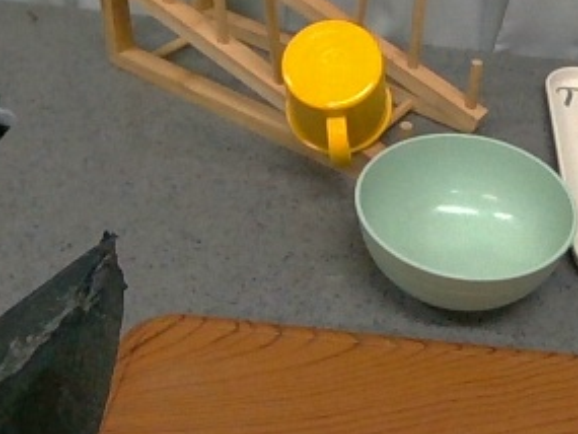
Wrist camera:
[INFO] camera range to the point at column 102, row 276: 9.5 centimetres
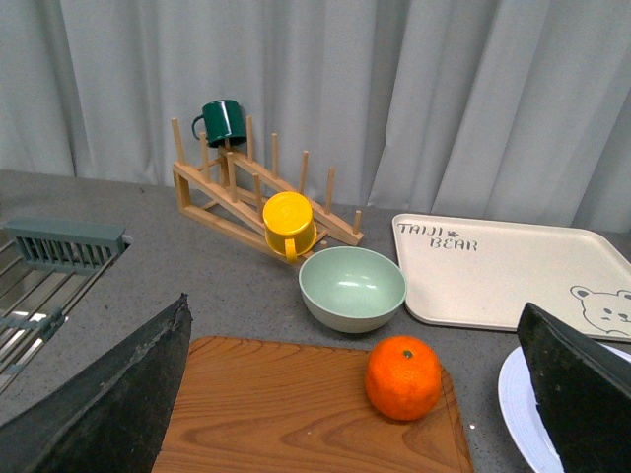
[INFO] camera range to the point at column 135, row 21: 65.9 centimetres
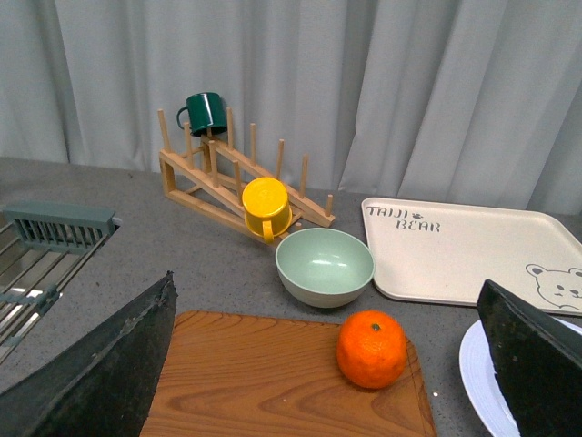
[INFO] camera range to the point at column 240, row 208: 59.9 centimetres
